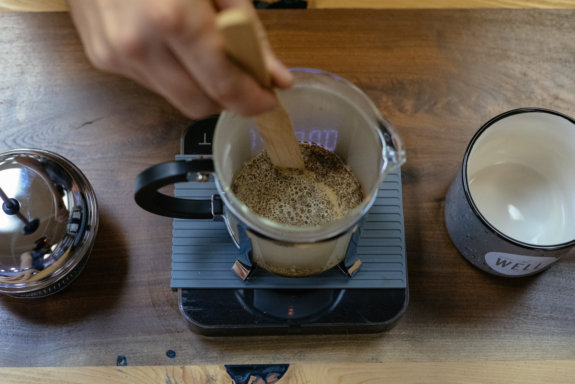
Lengthwise, the black plastic scale base comes in at around 0.179 m.
At full length, the ribbed silicone mat measures close to 0.155 m.
The true width of the digital kitchen scale is 0.159 m.
Out of the wooden stirring paddle and the ribbed silicone mat, closest to the camera is the wooden stirring paddle.
